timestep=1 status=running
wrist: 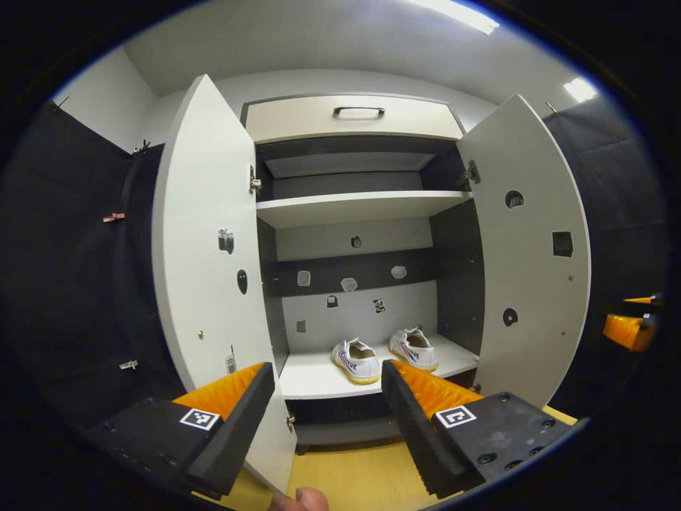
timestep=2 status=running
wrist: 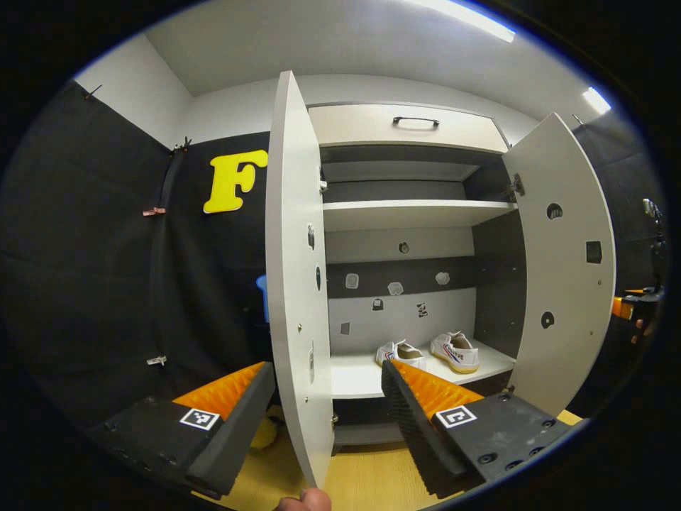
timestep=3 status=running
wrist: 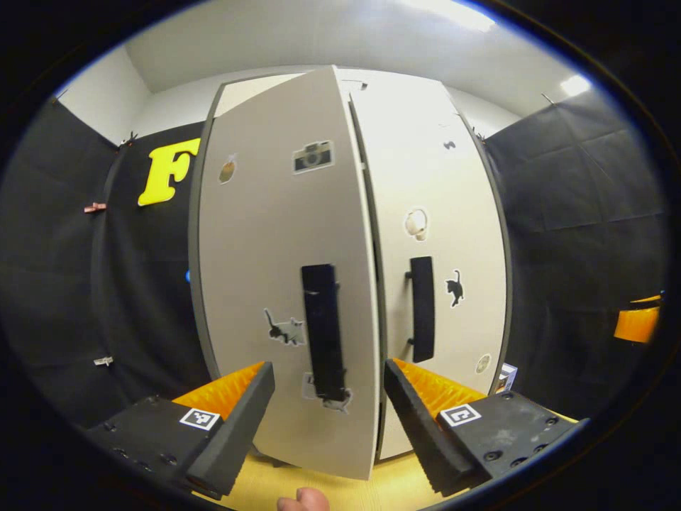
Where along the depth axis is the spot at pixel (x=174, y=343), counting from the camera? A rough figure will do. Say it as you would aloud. six hundred nine millimetres
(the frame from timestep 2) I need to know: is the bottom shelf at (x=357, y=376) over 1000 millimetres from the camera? no
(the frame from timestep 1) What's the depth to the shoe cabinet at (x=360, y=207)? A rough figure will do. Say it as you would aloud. five hundred fifteen millimetres
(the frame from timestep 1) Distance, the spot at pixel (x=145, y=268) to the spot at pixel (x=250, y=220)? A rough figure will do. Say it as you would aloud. six hundred ninety-nine millimetres
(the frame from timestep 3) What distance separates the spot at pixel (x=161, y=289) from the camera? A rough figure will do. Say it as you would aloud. six hundred nineteen millimetres
